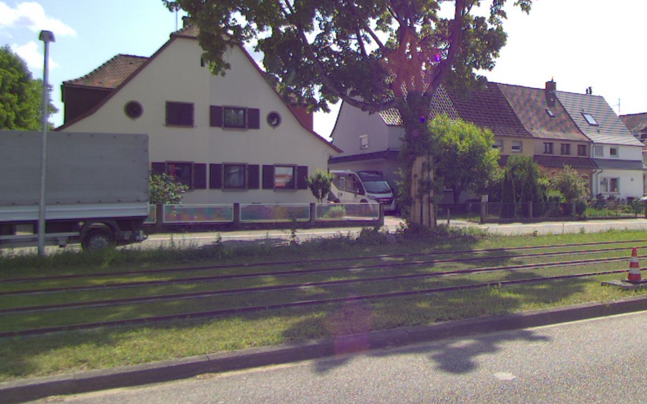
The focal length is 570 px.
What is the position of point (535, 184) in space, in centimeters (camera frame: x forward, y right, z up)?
(2944, 1144, 89)

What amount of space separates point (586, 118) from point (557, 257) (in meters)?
40.2

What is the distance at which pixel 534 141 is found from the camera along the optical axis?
139 feet

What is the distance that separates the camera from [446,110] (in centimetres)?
4048

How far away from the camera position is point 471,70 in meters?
18.5

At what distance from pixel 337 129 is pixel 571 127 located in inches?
770

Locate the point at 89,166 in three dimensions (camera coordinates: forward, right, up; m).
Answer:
(13.88, -5.26, 0.79)

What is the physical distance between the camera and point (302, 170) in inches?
1201

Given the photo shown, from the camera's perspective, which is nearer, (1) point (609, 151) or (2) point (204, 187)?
(2) point (204, 187)

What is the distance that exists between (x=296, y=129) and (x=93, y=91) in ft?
31.6

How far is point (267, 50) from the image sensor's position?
1742 centimetres

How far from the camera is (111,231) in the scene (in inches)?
568

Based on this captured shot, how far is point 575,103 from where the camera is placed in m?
48.2

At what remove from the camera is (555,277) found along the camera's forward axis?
30.1 ft

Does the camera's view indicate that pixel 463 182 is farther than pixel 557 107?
No

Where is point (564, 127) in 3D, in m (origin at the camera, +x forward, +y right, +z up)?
(44.66, 19.92, 5.91)

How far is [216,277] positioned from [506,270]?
5.18 m

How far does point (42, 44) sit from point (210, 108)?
53.0ft

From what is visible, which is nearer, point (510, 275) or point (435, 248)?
point (510, 275)

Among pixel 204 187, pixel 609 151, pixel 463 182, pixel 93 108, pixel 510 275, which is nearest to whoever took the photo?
pixel 510 275

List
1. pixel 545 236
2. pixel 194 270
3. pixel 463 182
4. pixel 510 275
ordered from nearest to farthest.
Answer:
pixel 510 275, pixel 194 270, pixel 545 236, pixel 463 182

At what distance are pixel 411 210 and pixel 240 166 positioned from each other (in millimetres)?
13845

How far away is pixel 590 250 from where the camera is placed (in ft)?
44.0
